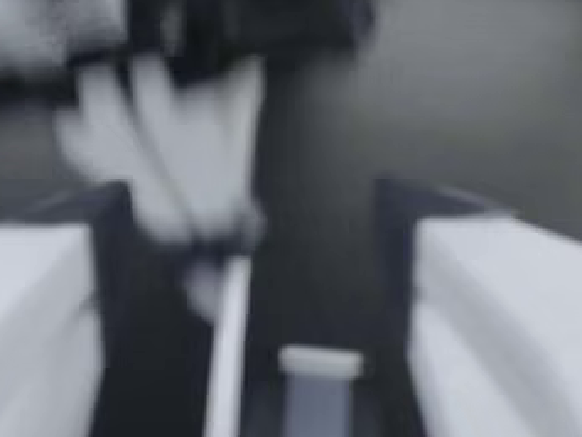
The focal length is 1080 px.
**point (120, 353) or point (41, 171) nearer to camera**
Point (120, 353) is nearer.

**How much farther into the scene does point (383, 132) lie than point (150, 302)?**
About 4.2in.

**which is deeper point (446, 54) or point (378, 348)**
Point (446, 54) is deeper.

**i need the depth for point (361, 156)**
Roughly 21.3in.

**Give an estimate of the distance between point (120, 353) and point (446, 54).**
That's roughly 11.4in.

